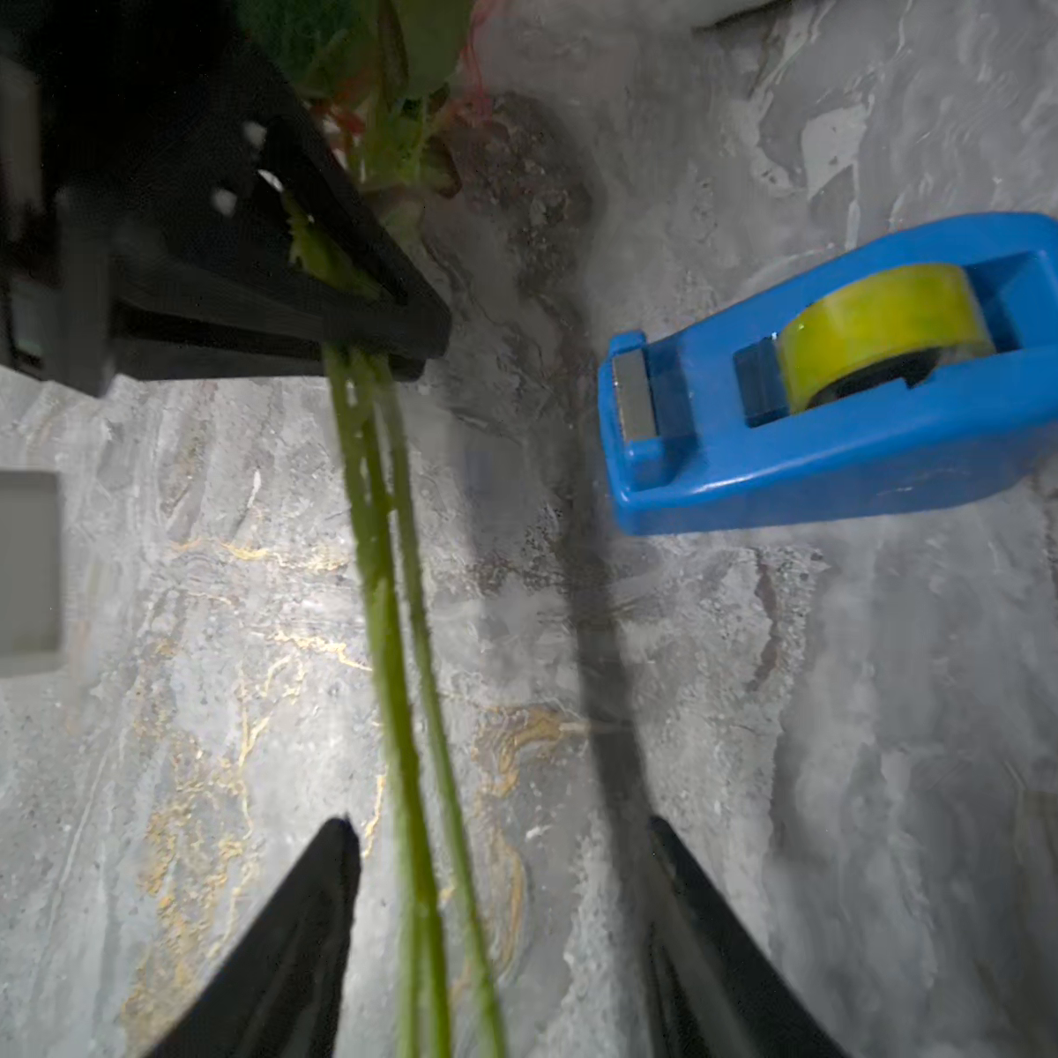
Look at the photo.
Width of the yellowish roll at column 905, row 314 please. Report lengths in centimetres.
2.4 cm
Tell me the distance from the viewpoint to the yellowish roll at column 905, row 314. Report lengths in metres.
0.130 m
